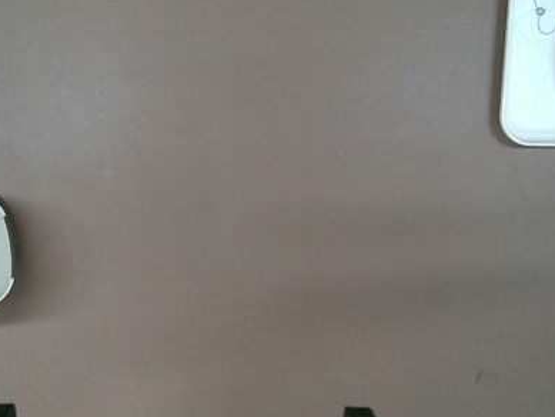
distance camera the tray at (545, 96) Roughly 65.5 centimetres
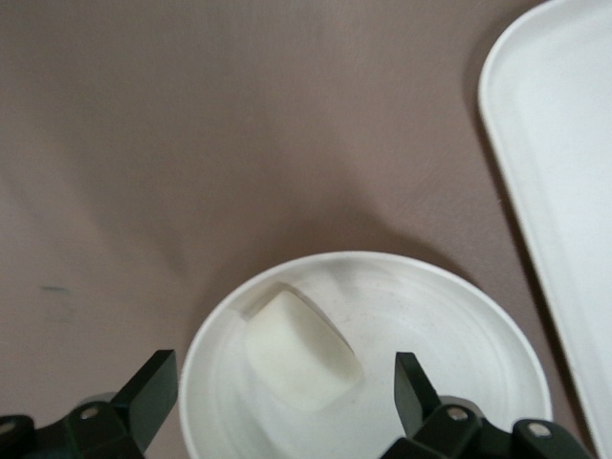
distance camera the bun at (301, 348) Roughly 21.2 centimetres
